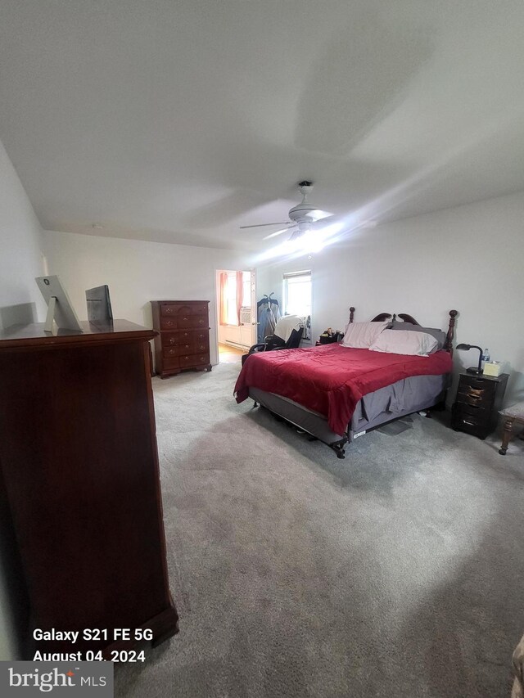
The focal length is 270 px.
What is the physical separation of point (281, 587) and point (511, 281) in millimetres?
3432

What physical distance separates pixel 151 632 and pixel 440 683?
110 centimetres

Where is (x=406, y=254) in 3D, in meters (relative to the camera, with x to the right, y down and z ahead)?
(1.93, -1.25, 3.60)

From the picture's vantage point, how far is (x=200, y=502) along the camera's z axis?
6.09 ft

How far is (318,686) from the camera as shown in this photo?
97 cm

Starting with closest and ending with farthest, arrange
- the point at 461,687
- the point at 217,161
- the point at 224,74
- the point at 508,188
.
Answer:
the point at 461,687 → the point at 224,74 → the point at 217,161 → the point at 508,188

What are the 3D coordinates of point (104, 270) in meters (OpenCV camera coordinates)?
(-2.51, -1.25, 4.31)

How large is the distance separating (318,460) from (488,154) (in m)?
2.67

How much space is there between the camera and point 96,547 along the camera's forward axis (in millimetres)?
958

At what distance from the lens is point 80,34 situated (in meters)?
1.06

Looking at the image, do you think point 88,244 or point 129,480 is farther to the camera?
point 88,244

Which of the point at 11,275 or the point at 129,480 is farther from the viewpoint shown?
the point at 11,275

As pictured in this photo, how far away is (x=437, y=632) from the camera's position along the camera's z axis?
1125 mm

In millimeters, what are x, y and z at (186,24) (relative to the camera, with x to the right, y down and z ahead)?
(-288, -1236, 1027)

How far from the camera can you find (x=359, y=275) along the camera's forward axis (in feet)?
13.7

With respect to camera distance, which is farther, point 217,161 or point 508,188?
point 508,188

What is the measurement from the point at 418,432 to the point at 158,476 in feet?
8.91

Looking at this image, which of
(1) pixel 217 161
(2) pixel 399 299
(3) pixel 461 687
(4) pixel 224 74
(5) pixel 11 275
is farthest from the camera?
(2) pixel 399 299

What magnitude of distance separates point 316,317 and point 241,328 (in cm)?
264

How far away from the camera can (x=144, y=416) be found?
966 millimetres

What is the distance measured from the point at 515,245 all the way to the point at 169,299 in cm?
484

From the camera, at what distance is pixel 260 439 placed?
2668 mm

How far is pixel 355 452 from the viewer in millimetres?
2443
